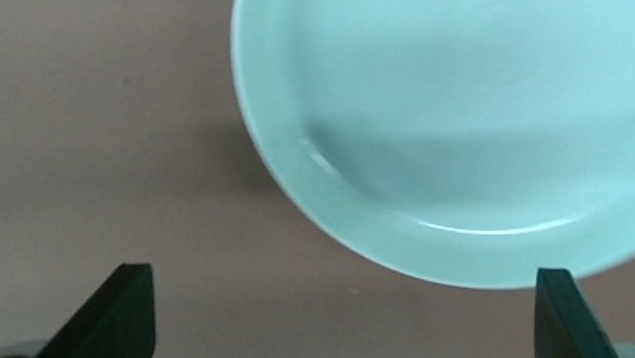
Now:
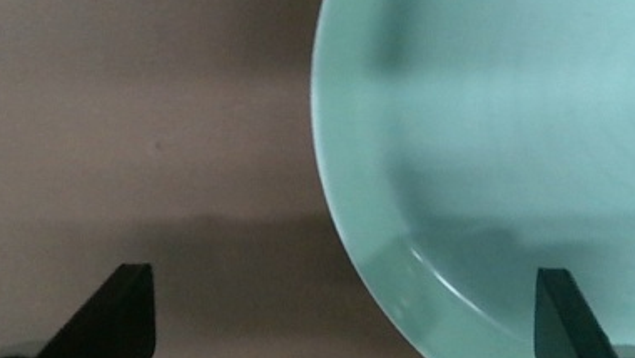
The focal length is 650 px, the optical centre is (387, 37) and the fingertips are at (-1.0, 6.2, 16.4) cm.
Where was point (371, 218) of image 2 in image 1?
[272, 107]
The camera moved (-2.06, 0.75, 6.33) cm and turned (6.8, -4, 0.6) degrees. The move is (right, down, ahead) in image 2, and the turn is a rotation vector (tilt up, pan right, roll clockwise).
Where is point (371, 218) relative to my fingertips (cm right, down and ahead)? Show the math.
Match in image 1: (272, 107)
Lens distortion: small
Corrected for the turn = (272, 107) rotated by (-6.8, 4, -0.6) degrees = (318, 186)
Shift in x = 318 − 371 = -53 px
Pixels from centre = 318 − 387 = -69 px
Depth = (focal length × move right − pixels from centre × move ahead) ÷ shift = (650 × (-2.06) − (-69) × 6.33) ÷ (-53) = (-1339 − (-436.77)) ÷ (-53) = -902.23 ÷ (-53) = 17.0 cm
Right of the camera = (x − centre x) × depth ÷ focal length = (371 − 387) × 17.0 ÷ 650 = -0.4 cm
Down from the camera = (y − centre y) × depth ÷ focal length = (218 − 37) × 17.0 ÷ 650 = 4.7 cm
Offset = (right, down, depth) − fingertips = (-0.4, 4.7, 17.0) − (-1.0, 6.2, 16.4) = (0.6, -1.5, 0.6) cm
If I closed now, would that point be between the fingertips? maybe
